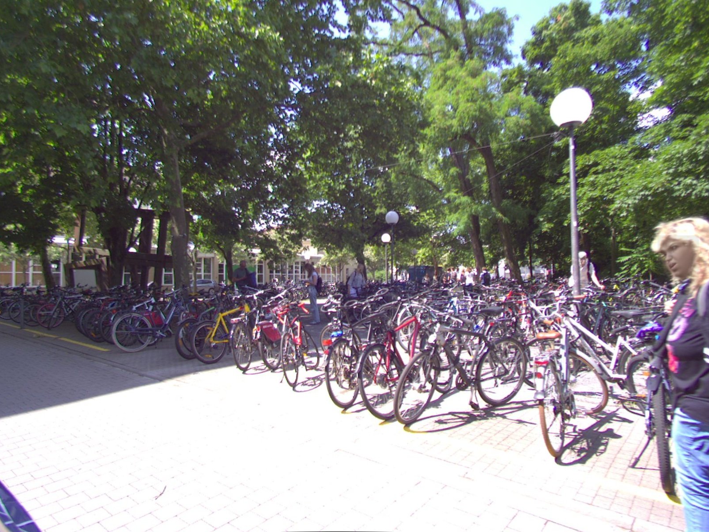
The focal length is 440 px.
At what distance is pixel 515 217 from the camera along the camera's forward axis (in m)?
23.2

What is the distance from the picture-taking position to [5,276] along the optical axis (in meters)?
35.7

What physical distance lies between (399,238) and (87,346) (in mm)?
32030

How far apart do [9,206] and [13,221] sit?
0.68m

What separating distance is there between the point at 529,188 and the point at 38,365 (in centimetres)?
2799

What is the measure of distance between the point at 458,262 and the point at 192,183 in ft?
129

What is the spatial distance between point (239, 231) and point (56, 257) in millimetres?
25394

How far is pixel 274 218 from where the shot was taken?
18.6 metres

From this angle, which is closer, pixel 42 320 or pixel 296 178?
pixel 42 320

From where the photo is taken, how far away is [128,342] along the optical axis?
961 cm

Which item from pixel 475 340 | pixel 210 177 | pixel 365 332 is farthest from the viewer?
pixel 210 177

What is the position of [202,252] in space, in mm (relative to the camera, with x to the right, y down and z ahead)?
(-10139, -906, 29274)

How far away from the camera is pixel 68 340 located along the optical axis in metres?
10.1

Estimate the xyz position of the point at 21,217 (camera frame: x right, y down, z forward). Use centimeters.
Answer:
(-991, -142, 1282)

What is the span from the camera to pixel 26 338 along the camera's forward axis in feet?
35.0

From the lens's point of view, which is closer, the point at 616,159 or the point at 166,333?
the point at 166,333

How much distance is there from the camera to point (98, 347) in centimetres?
909

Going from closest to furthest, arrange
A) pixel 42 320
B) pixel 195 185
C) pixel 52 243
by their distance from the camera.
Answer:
pixel 42 320, pixel 52 243, pixel 195 185

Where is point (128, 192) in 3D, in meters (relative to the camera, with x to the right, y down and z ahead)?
(-8.63, -2.75, 16.64)

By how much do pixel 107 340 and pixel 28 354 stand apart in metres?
1.41

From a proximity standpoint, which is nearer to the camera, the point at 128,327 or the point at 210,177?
the point at 128,327

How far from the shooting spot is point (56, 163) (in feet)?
36.1

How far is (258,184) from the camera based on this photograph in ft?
59.9
